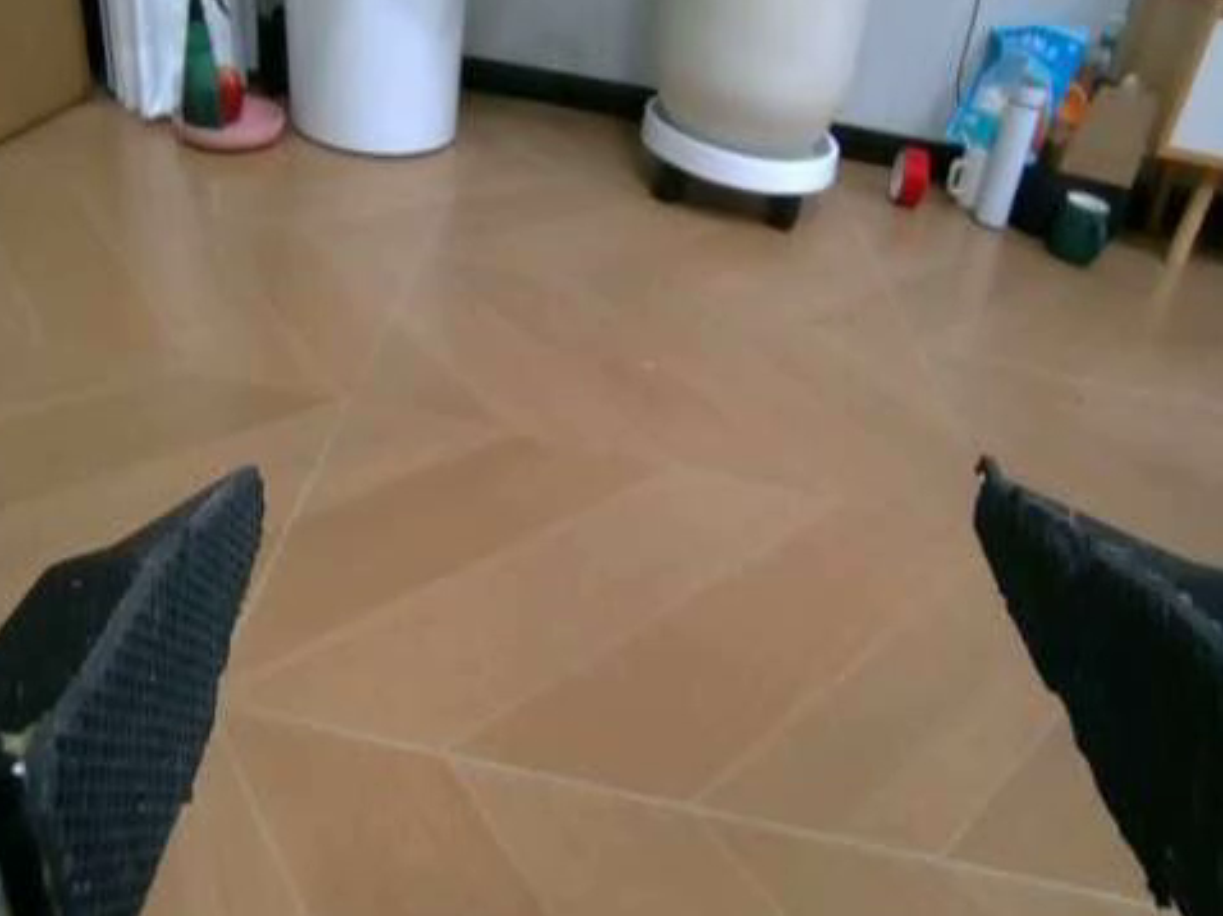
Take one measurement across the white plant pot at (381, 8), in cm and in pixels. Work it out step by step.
True size ≈ 34.4 cm
Edges: (287, 8), (464, 8)
Apparent size = 464 - 287 = 177 px
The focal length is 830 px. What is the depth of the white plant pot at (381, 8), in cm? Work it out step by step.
Distance from the camera = focal length × true size / apparent size = 830 × 34.4 / 177 = 161.3 cm
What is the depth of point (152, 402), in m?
0.990
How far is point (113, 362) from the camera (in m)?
1.046
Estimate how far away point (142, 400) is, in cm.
99.3
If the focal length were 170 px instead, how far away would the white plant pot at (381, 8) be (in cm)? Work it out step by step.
Distance from the camera = focal length × true size / apparent size = 170 × 34.4 / 177 = 33.0 cm
